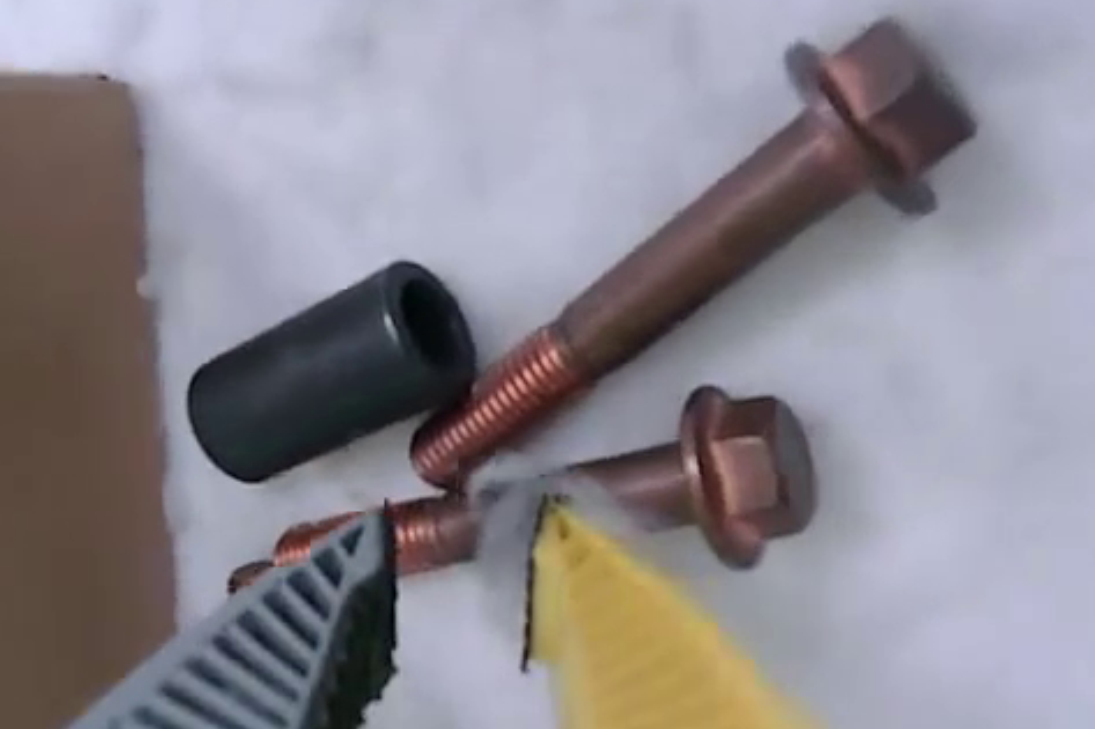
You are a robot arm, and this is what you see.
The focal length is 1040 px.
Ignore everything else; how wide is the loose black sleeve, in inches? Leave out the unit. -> 0.7
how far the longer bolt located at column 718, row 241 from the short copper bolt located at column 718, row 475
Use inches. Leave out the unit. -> 1.0
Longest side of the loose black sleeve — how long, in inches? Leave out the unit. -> 1.6
